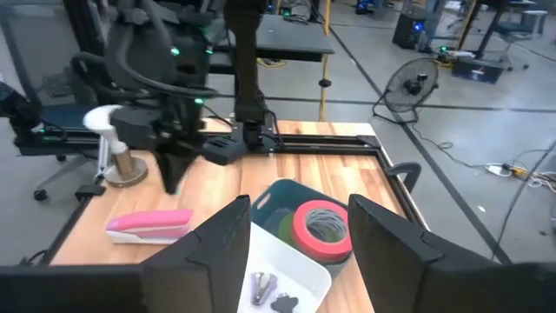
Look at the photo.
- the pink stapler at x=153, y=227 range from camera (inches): 20
